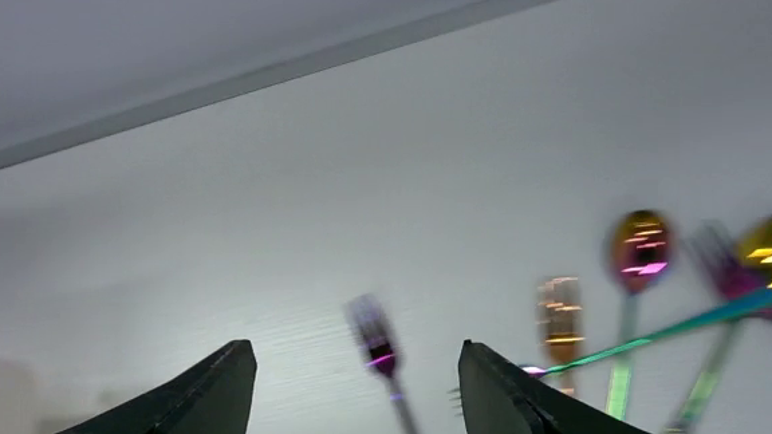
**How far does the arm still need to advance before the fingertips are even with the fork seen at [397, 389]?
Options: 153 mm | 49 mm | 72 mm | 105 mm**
105 mm

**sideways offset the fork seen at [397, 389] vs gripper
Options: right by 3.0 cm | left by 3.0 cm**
right by 3.0 cm

